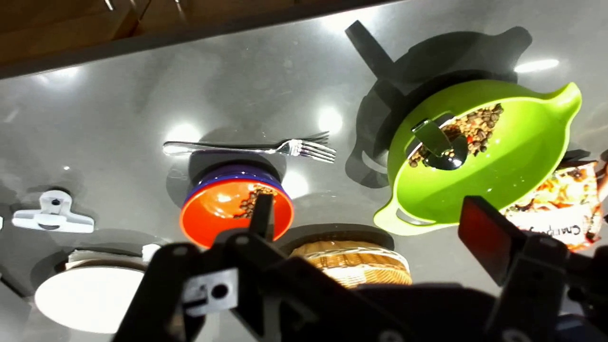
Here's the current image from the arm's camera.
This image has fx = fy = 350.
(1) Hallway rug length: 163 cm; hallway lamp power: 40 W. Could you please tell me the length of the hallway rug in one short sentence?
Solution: The hallway rug is 163 cm long.
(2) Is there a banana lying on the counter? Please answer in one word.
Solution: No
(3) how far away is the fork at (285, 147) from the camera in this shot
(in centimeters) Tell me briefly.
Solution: Roughly 43.2 cm.
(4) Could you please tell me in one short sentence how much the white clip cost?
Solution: I'm sorry, but the photo can't tell me the clip's price.
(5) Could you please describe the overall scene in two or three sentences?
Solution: A shiny grey countertop is seen from above, holding a green bowl and a smaller orange bowl, both with small brown pieces inside. A fork, a white clip, a woven basket, a round white item and a printed packet are also around. Dark gripper parts reach in from the bottom of the view.
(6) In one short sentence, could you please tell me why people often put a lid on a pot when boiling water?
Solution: A lid traps heat, so the water boils sooner.
